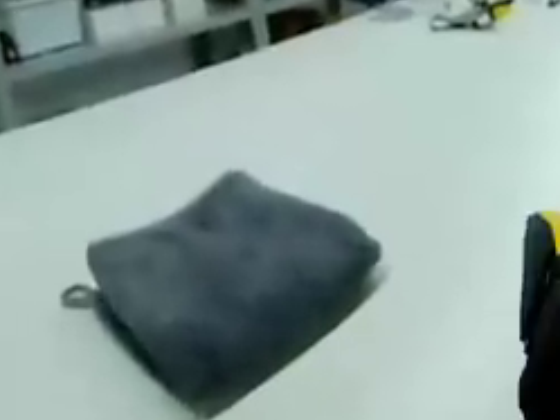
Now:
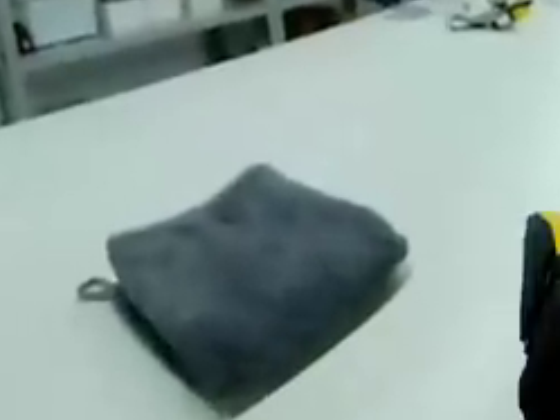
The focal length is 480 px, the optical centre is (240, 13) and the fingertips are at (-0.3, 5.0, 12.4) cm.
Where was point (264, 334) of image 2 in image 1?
[238, 339]
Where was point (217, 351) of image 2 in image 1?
[198, 354]
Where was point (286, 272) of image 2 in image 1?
[259, 278]
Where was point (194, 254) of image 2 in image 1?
[174, 260]
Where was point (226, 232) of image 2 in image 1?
[204, 238]
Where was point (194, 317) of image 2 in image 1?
[173, 322]
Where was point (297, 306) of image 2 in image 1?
[270, 311]
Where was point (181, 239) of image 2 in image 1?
[160, 245]
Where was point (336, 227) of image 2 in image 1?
[309, 233]
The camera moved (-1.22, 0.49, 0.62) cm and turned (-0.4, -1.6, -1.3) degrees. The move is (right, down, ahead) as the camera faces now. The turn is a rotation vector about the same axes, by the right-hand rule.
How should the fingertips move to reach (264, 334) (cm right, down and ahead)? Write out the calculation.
Match in image 1: (238, 339)
Lens distortion: too large to triangulate
Estimated depth: about 24.3 cm
Right of the camera: about 1.4 cm
Down from the camera: about 19.5 cm
Offset = (right, down, depth) - fingertips = (1.4, 19.5, 24.3) - (-0.3, 5.0, 12.4) = (1.7, 14.5, 11.9) cm
Would closing now pinch that exact spot? no
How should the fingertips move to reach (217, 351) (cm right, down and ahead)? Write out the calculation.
Match in image 1: (198, 354)
Lens distortion: too large to triangulate
Estimated depth: about 23.2 cm
Right of the camera: about -1.4 cm
Down from the camera: about 20.0 cm
Offset = (right, down, depth) - fingertips = (-1.4, 20.0, 23.2) - (-0.3, 5.0, 12.4) = (-1.1, 15.0, 10.8) cm
Would closing now pinch that exact spot? no
